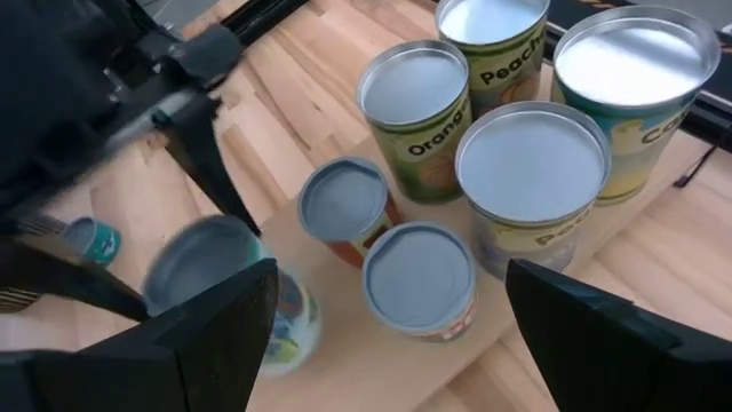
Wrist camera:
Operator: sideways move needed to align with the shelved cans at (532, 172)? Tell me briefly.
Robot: Close to 0.070 meters right.
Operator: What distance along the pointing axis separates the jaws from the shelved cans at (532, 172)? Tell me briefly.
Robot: 0.075 meters from the fingertips.
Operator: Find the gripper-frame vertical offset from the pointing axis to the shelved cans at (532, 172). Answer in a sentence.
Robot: I'd say 0.010 meters up.
